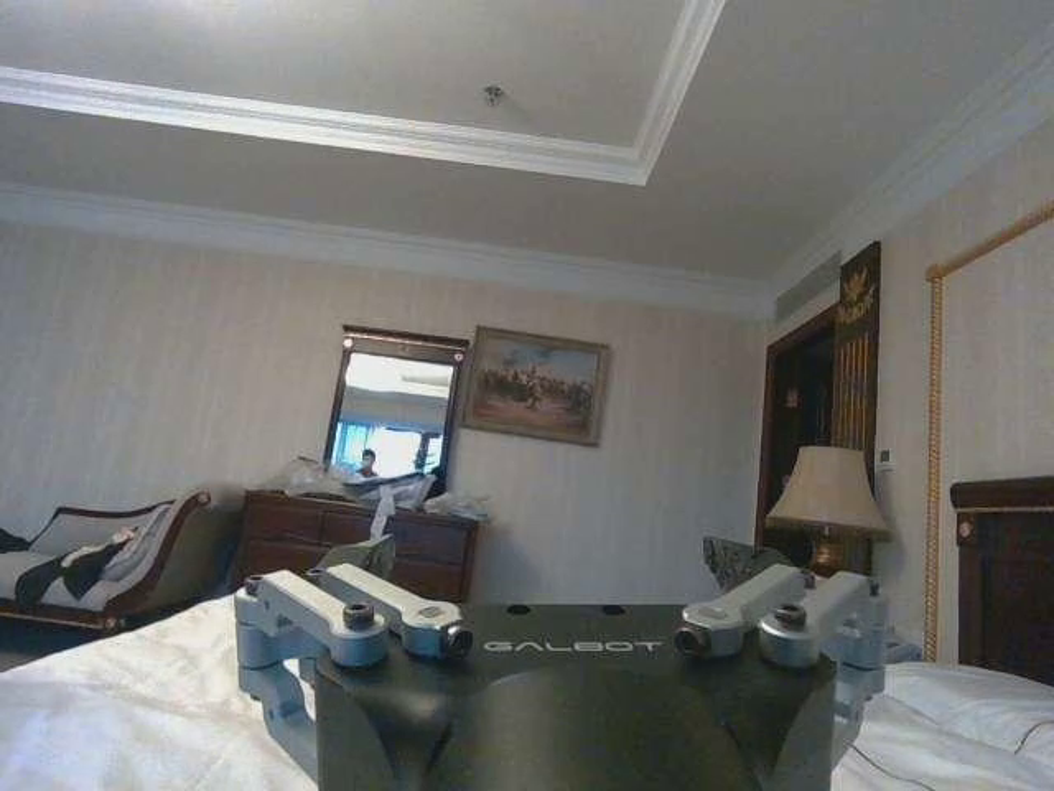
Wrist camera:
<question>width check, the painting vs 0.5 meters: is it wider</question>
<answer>yes</answer>
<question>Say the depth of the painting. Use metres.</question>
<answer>3.83 meters</answer>
